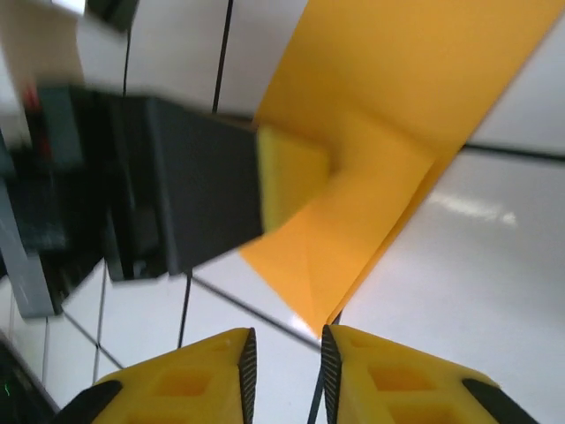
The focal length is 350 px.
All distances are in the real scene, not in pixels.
Going straight from the spot at <105, 117> to the spot at <426, 366> covers 10.8 centimeters.
Going straight from the spot at <206, 159> to the spot at <114, 385> covers 6.7 centimeters.
Going straight from the spot at <155, 27> to the spot at <443, 344> covers 24.5 centimeters.
The z-distance from the camera to the spot at <206, 159> is 10.8 centimeters.
From where the picture was taken, the spot at <443, 344> is about 13.1 centimeters away.
Measured from the camera, the spot at <426, 366> is 6.7 centimeters away.
From the lens, the spot at <155, 27> is about 22.8 centimeters away.
Looking at the spot at <377, 313> and the spot at <114, 385>, the camera sits closer to the spot at <114, 385>.
